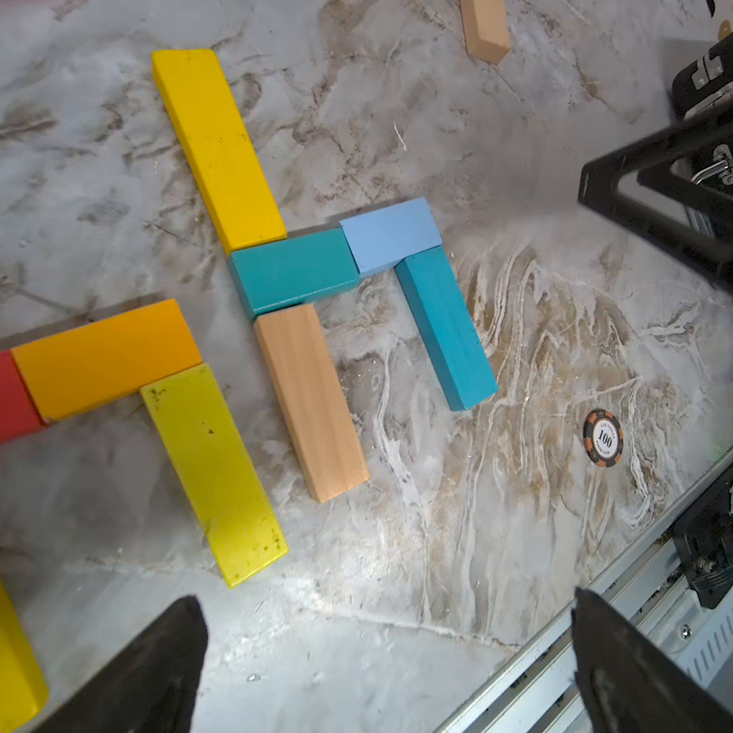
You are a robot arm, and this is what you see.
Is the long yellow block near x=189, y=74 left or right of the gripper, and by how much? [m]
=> Left 0.093 meters.
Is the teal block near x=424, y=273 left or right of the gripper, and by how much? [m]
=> Right 0.022 meters.
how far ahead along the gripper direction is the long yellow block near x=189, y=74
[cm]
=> Approximately 17.2 centimeters.
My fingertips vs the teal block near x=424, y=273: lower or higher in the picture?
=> Lower.
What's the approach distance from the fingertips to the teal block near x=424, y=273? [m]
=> Approximately 0.178 meters.
